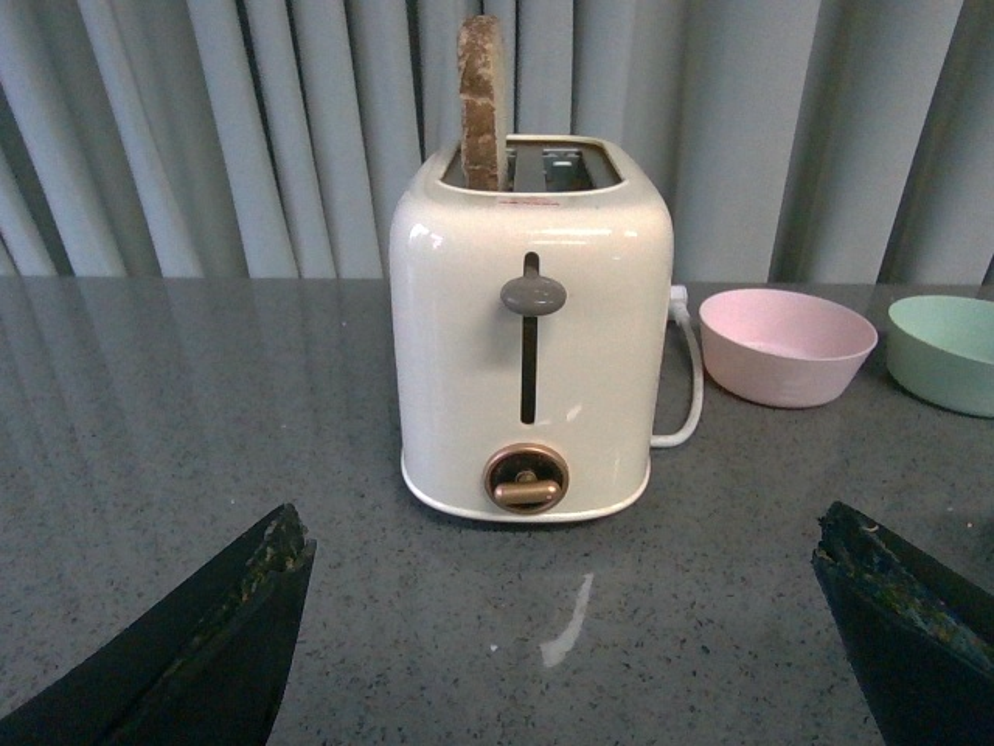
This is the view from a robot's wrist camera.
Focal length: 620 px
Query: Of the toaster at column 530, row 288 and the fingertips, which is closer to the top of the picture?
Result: The toaster at column 530, row 288
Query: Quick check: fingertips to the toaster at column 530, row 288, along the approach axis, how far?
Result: 13.3 centimetres
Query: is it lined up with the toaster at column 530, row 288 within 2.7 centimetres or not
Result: Yes
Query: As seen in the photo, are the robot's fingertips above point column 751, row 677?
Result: Yes
